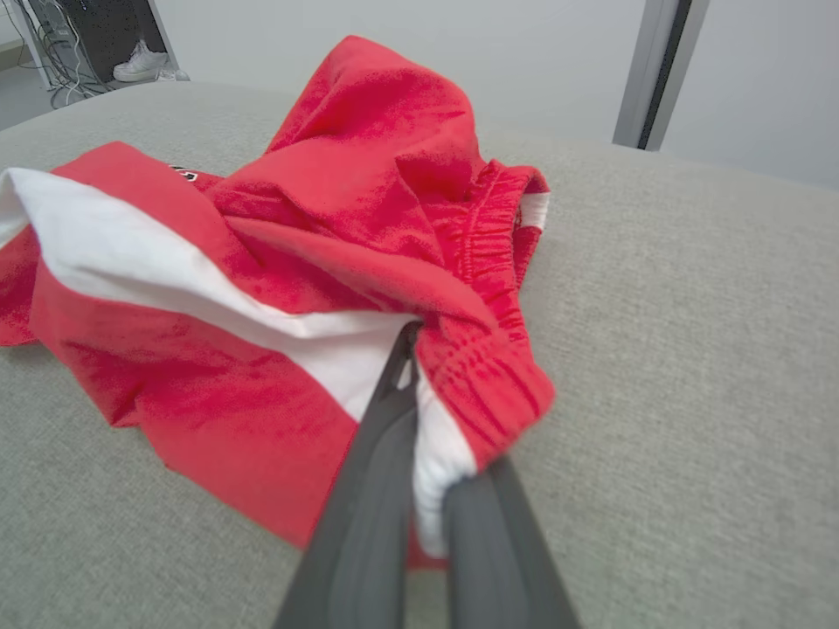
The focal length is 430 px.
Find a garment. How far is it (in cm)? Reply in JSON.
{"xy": [218, 293], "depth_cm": 11.3}
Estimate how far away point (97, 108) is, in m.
0.43
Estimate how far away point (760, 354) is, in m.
0.17
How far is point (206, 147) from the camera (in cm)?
32.8
